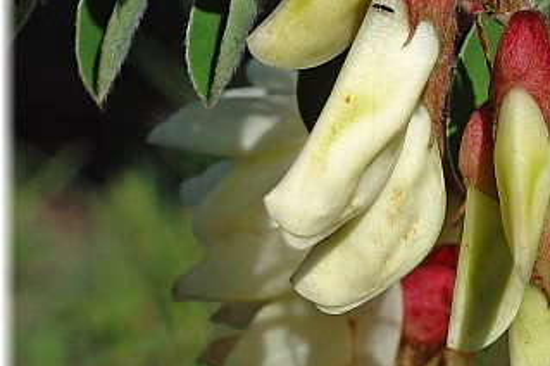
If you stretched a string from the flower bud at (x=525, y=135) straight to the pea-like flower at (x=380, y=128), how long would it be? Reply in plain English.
0.4 in

